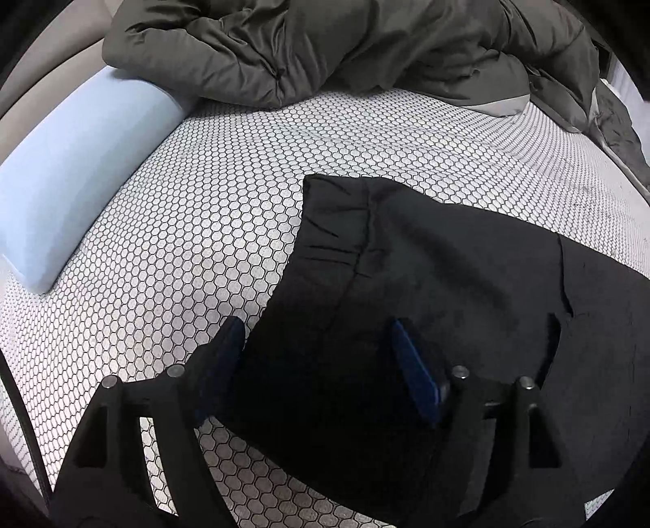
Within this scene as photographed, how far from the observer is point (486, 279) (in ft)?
0.45

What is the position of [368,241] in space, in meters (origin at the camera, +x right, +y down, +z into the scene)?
(0.032, -0.014, 0.160)

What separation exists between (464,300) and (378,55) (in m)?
0.33

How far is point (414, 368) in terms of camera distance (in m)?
0.09

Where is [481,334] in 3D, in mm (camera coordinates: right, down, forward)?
(97, 43, 123)

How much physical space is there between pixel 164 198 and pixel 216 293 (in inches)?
5.44

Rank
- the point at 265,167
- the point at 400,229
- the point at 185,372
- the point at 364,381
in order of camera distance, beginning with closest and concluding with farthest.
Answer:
1. the point at 185,372
2. the point at 364,381
3. the point at 400,229
4. the point at 265,167

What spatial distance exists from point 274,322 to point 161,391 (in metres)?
0.08

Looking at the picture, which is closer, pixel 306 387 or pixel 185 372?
pixel 185 372

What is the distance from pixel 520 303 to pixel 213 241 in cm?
22.9

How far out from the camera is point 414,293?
141mm

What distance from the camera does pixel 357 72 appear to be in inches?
11.01

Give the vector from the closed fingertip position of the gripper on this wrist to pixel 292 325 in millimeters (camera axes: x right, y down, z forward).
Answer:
(-14, 0, 7)

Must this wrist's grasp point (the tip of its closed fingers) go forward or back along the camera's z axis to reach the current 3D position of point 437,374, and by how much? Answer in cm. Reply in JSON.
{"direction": "back", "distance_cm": 5.7}

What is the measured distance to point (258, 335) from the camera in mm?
136

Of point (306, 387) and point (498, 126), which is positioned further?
point (498, 126)

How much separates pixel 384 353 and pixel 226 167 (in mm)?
224

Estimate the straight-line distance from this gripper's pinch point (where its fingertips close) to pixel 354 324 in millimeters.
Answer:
21

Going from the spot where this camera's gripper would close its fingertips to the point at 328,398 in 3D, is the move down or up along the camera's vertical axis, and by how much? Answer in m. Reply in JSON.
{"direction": "down", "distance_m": 0.035}

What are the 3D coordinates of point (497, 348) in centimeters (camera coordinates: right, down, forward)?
(10.7, 5.1, 11.6)

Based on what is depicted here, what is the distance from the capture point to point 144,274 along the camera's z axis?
0.17 metres

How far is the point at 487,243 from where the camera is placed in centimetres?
15.3

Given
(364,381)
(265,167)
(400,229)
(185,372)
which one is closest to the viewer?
(185,372)

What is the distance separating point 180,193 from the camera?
0.22 meters

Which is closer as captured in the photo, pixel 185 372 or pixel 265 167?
pixel 185 372

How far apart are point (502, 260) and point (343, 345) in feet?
0.42

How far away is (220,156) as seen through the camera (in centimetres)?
24.5
